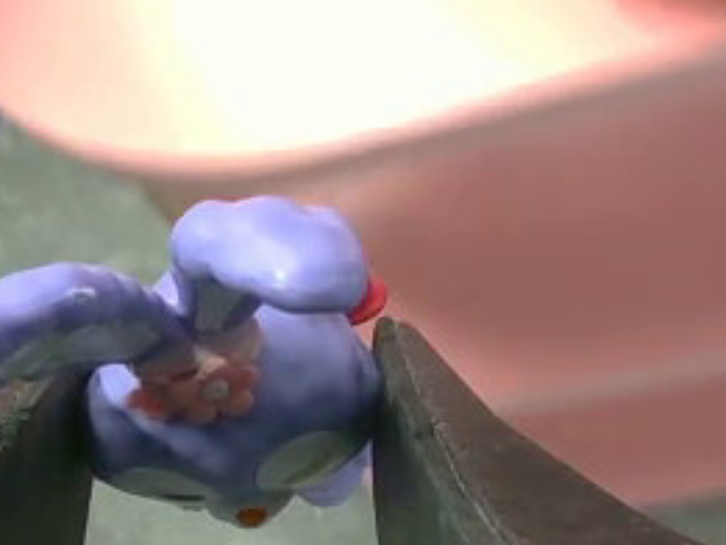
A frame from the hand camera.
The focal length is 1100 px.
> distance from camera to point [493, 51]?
About 0.207 m.
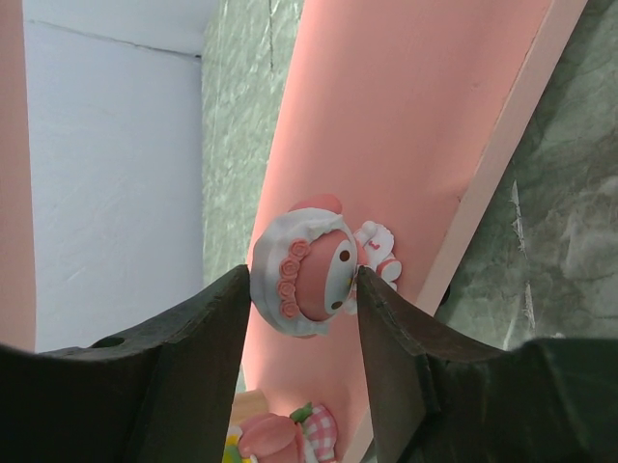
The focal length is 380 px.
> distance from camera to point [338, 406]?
About 0.202 m.
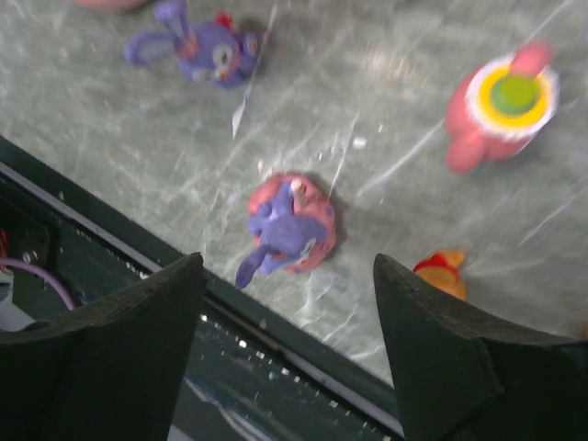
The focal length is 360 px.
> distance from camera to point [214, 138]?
About 0.259 m.
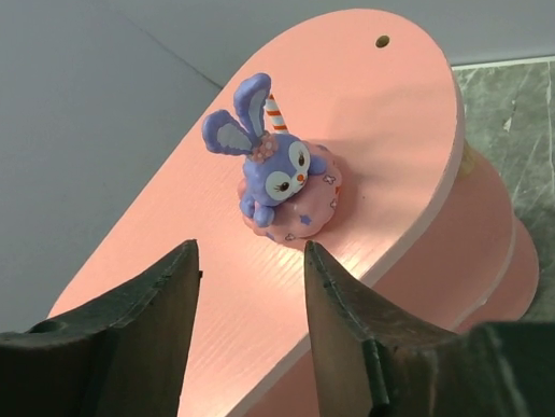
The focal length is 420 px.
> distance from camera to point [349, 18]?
About 0.258 m.
